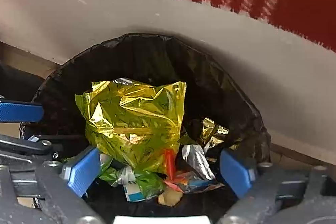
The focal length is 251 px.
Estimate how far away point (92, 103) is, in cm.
31.2
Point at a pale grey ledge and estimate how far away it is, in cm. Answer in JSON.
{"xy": [316, 78], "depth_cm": 24.3}
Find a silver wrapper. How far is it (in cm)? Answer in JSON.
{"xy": [197, 159], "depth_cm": 34.8}
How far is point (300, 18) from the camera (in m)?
0.12
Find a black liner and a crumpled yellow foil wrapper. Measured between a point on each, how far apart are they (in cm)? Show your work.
Black liner: at (219, 85), depth ≈ 29.0 cm
Crumpled yellow foil wrapper: at (131, 122), depth ≈ 33.9 cm
Gap in the image plane ≈ 11.9 cm
Depth gap = 33.9 − 29.0 = 4.9 cm
Total distance = √(gap in the image plane² + depth gap²) = √(11.9² + 4.9²) = 12.9 cm
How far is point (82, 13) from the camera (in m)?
0.35
